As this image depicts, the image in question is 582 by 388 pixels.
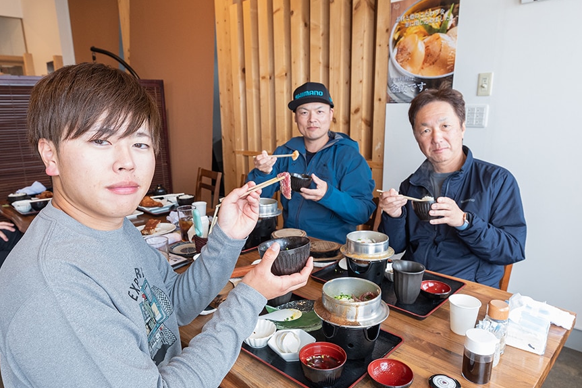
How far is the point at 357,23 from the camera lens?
292 cm

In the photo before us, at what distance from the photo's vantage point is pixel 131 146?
792mm

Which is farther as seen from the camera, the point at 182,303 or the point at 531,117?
the point at 531,117

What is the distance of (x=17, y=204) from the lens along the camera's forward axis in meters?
2.54

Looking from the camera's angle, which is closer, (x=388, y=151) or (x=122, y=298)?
(x=122, y=298)

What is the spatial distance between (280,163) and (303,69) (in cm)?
128

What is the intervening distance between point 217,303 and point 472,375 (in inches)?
31.3

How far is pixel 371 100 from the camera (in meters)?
3.03

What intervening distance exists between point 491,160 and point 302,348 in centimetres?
213

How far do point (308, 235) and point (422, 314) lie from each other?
3.60ft

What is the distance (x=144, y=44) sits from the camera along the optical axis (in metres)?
5.43

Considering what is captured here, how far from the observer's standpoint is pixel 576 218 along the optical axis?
2.18 meters

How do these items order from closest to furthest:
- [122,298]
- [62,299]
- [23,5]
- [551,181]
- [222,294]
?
1. [62,299]
2. [122,298]
3. [222,294]
4. [551,181]
5. [23,5]

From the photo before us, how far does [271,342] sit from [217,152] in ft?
12.6

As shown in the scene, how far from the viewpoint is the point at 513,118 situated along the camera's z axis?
7.66 feet

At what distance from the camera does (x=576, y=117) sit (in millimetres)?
2116

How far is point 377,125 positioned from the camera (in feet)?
9.65

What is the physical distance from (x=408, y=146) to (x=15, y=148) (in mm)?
4133

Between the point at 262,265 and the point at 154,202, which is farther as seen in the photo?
the point at 154,202

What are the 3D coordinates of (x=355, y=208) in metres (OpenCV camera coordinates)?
(0.37, 0.08, 2.07)

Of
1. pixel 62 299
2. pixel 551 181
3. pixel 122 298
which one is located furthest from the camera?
pixel 551 181

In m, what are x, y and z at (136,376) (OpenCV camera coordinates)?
(-0.28, 0.33, 0.65)

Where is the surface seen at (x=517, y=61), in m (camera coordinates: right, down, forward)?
(1.40, -0.82, 2.27)
